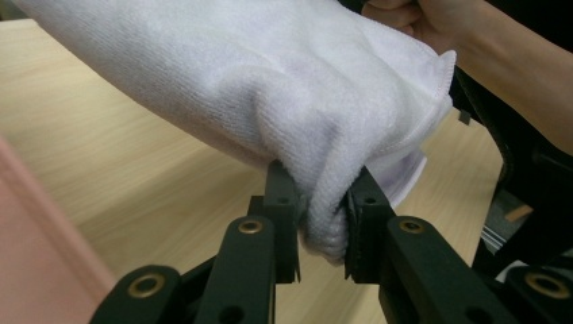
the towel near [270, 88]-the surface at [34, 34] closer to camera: The towel near [270, 88]
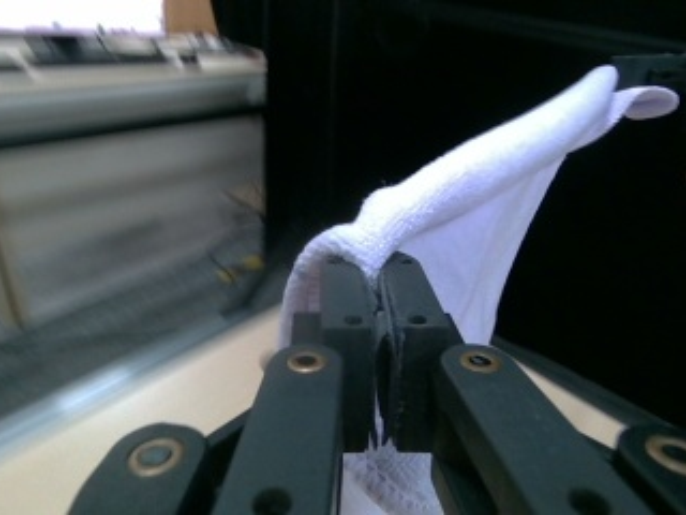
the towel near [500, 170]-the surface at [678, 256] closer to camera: The towel near [500, 170]
